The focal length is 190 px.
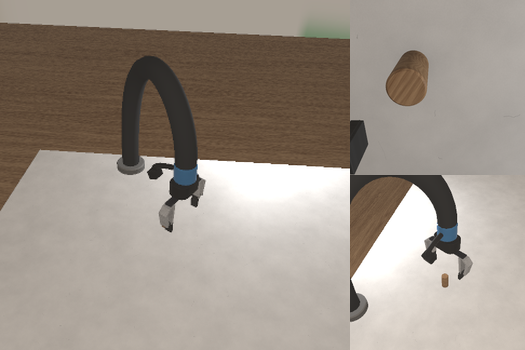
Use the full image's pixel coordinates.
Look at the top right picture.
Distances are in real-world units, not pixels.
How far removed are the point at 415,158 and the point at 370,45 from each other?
0.108 m

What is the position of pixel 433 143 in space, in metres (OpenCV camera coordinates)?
(-0.003, 0.050, 0.170)

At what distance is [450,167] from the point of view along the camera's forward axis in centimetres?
18.2

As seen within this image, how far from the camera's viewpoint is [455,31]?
0.133 metres

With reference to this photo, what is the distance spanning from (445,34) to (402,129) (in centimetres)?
8.8

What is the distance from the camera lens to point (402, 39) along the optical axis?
0.440 feet

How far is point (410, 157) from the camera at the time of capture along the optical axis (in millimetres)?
176

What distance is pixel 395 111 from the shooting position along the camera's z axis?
0.513ft

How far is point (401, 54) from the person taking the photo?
13.8cm

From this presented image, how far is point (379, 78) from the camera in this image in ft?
0.476

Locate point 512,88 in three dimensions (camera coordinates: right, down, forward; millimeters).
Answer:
(60, 1, 151)

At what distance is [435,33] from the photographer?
133 mm

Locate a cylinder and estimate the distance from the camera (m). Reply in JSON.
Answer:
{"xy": [408, 79], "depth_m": 0.097}
